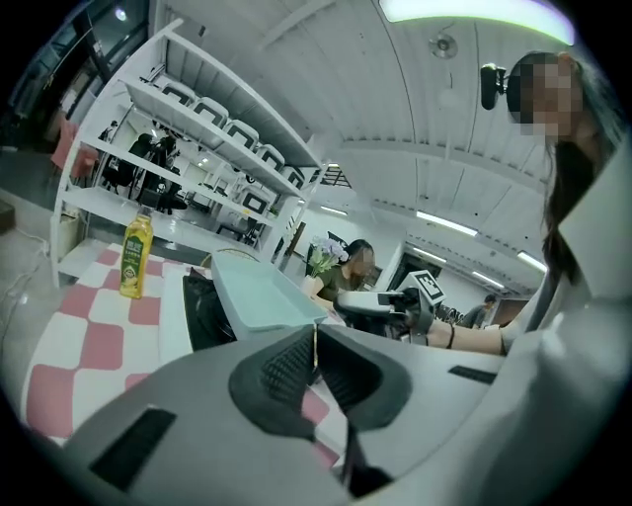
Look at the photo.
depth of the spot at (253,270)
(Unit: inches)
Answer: It's about 12.6 inches away.
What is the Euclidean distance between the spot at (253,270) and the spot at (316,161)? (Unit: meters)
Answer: Roughly 1.563 meters.
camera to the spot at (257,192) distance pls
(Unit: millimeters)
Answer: 1350 millimeters from the camera.
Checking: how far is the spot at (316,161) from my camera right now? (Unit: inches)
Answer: Approximately 58.1 inches.
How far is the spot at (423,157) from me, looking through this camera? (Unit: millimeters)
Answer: Close to 1503 millimeters.
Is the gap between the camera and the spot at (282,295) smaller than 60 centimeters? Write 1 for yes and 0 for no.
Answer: 1
